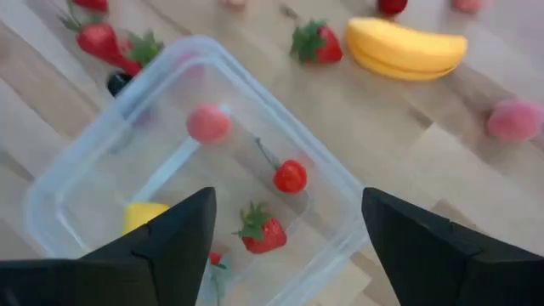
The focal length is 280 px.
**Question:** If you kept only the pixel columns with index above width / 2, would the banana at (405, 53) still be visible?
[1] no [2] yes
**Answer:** [2]

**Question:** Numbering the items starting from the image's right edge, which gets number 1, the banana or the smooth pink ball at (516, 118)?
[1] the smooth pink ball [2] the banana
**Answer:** [1]

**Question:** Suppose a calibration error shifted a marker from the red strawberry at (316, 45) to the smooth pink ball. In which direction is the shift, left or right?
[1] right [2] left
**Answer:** [1]

